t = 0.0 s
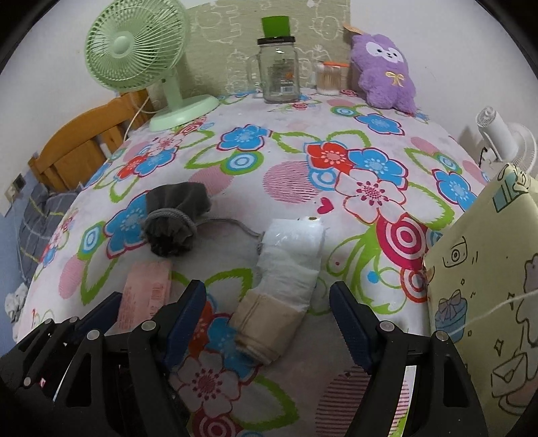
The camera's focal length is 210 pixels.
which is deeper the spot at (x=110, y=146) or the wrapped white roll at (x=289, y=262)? spot at (x=110, y=146)
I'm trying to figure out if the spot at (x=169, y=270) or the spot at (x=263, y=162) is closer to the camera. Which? spot at (x=169, y=270)
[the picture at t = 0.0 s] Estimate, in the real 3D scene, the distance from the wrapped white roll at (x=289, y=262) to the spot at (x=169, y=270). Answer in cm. 8.5
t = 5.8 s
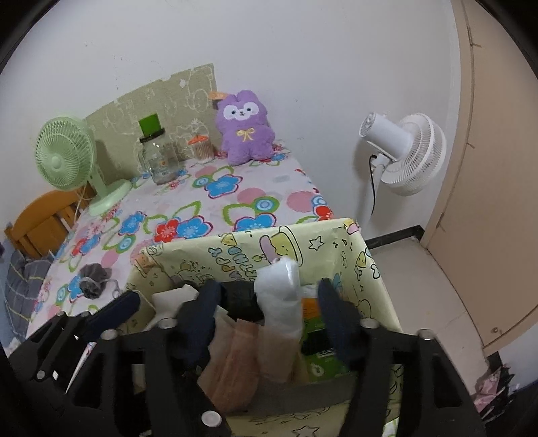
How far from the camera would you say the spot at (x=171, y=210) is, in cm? 39.1
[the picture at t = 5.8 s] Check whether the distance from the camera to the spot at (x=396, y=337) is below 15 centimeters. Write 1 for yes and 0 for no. 1
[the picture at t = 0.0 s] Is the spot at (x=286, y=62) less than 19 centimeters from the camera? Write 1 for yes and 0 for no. 0
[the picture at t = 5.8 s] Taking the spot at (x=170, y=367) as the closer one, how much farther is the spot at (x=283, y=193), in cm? 32.3
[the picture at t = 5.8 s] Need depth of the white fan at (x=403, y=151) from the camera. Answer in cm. 48.1
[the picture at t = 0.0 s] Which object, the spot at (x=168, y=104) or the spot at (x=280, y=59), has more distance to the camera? spot at (x=168, y=104)
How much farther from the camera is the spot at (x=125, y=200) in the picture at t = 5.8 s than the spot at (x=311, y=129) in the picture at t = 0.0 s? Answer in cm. 21.5
